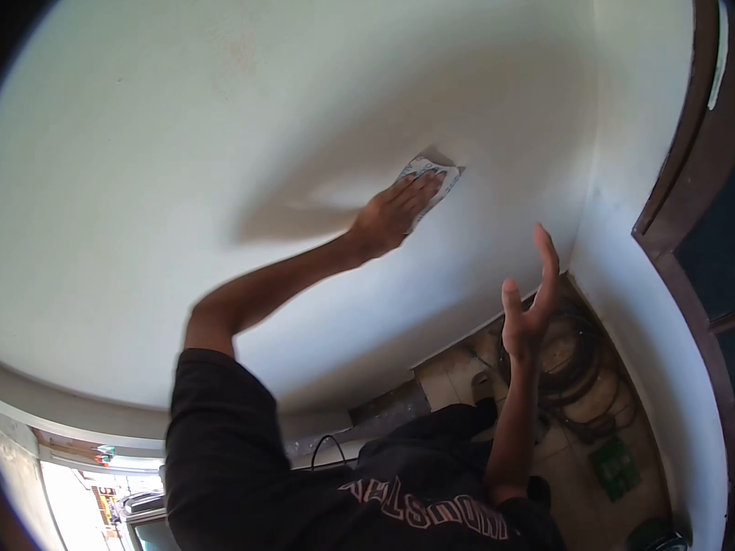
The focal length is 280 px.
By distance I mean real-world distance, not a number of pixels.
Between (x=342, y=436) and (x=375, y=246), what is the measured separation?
76.46 inches

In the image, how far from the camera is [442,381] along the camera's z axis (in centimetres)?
140.5

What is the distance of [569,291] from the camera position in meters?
1.14

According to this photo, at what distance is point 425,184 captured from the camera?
0.41 metres

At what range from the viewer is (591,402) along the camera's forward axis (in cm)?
91.1

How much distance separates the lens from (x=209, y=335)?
0.940ft

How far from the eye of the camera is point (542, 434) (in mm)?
1010

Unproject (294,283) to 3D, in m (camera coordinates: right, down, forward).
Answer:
(-0.100, 0.011, 0.381)

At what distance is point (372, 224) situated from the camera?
419 mm

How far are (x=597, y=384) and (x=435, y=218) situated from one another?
3.990 ft

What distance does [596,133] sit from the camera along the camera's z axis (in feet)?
1.34

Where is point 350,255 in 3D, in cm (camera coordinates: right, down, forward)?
(-2.5, -2.9, 42.4)

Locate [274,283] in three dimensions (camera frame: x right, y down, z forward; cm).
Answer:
(-12.1, 1.0, 35.6)

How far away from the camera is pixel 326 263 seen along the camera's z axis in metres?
0.41
